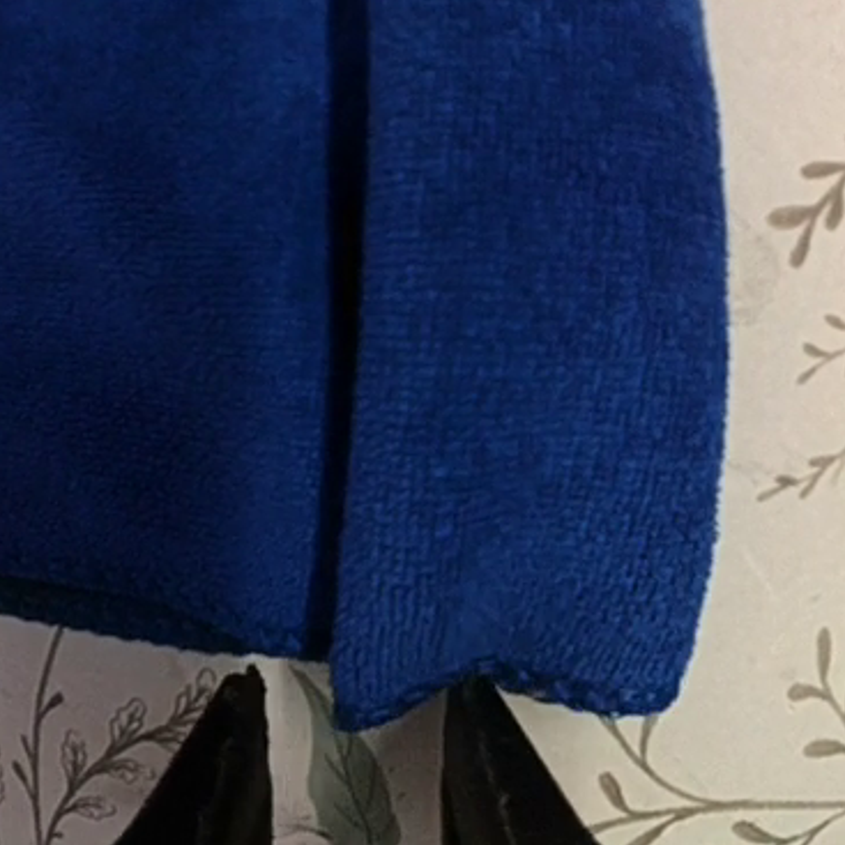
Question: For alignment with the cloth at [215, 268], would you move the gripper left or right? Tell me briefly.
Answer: The cloth at [215, 268] lies to the gripper's left.

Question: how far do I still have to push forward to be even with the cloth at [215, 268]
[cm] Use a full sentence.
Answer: Projected onto the approach axis, the distance from the fingertips to the cloth at [215, 268] comes to 3.0 centimetres.

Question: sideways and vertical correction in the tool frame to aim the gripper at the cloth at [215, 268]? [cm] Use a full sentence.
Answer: Move the gripper 1.8 centimetres to the left and 4.9 centimetres up.

